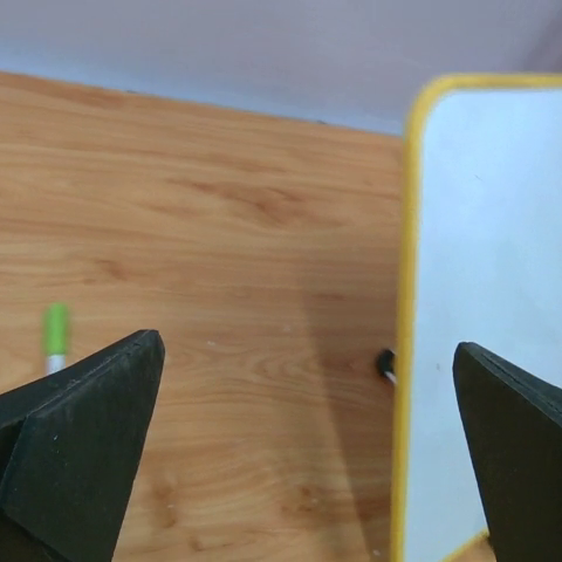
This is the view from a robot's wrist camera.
To tap the green marker at (56,315) on the edge farthest from the gripper, which edge should the gripper aim for, left or right as seen by the camera? -> left
To grab the green marker at (56,315), should the gripper move toward the right or left side of the image? -> left
